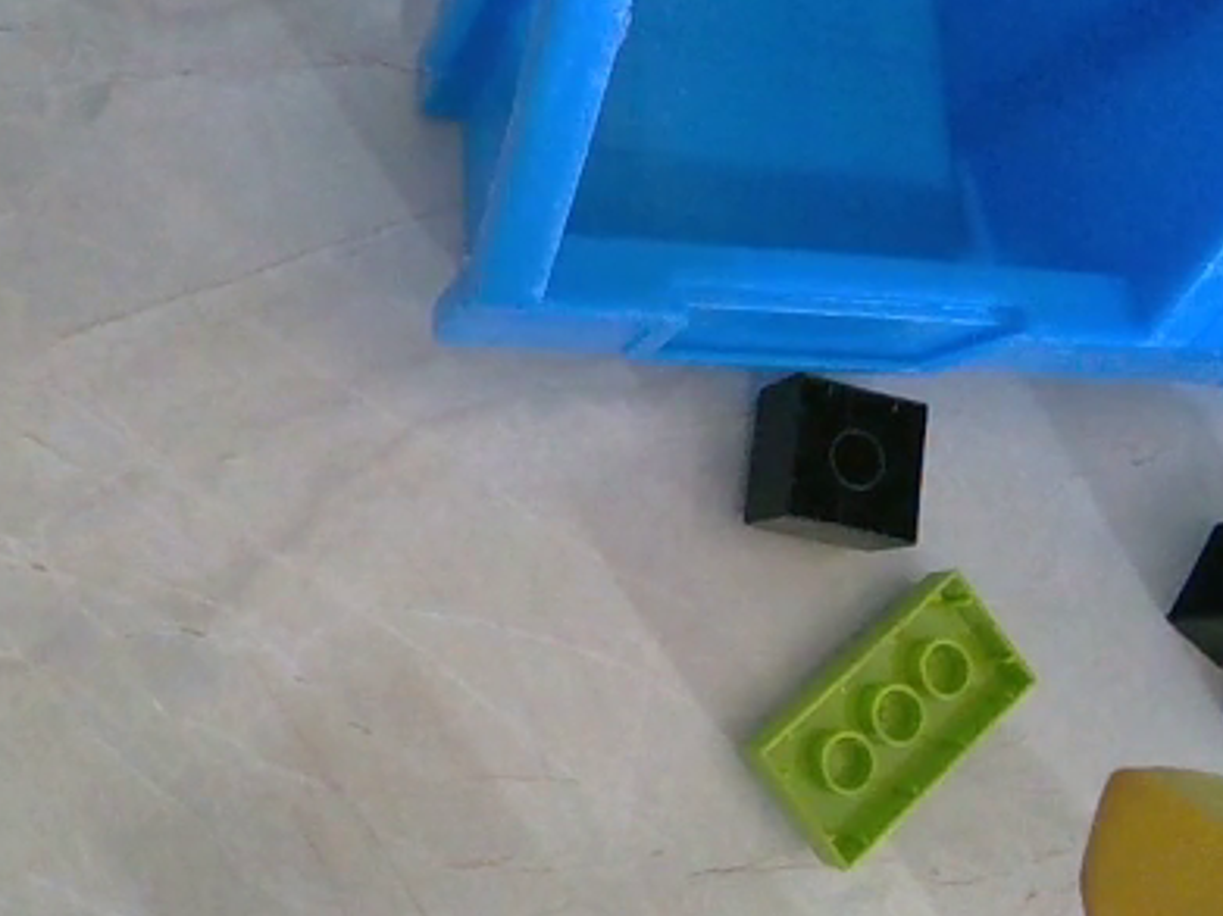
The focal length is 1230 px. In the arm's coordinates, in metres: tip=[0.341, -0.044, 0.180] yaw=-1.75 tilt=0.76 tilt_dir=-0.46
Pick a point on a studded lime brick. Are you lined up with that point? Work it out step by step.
Studded lime brick: at (896, 717)
Going straight down, the gripper lands at: (257, 767)
Offset right in the image ≈ 0.138 m
Offset up in the image ≈ 0.009 m
Image right, in the arm's axes = (cos(yaw), sin(yaw)) = (cos(-1.75), sin(-1.75)) = (-0.178, -0.984)
Image up, in the arm's axes = (-sin(yaw), cos(yaw)) = (0.984, -0.178)
Move = offset right * image right + offset up * image up = 0.138 * (-0.178, -0.984) + 0.009 * (0.984, -0.178) = (-0.016, -0.137) m
Goal = tip + move = (0.341, -0.044) + (-0.016, -0.137) = (0.325, -0.181) m
Length of the move = sqrt((-0.016)^2 + (-0.137)^2) = 0.138 m
Lined up (within 0.02 m)? 0.138 >= 0.02, so no
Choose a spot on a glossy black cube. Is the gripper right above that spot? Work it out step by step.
Glossy black cube: at (836, 461)
Going straight down, the gripper lands at: (257, 767)
Offset right in the image ≈ 0.118 m
Offset up in the image ≈ 0.062 m
Image right, in the arm's axes = (cos(yaw), sin(yaw)) = (cos(-1.75), sin(-1.75)) = (-0.178, -0.984)
Image up, in the arm's axes = (-sin(yaw), cos(yaw)) = (0.984, -0.178)
Move = offset right * image right + offset up * image up = 0.118 * (-0.178, -0.984) + 0.062 * (0.984, -0.178) = (0.040, -0.127) m
Goal = tip + move = (0.341, -0.044) + (0.040, -0.127) = (0.381, -0.171) m
Length of the move = sqrt(0.040^2 + (-0.127)^2) = 0.133 m
Lined up (within 0.02 m)? 0.133 >= 0.02, so no
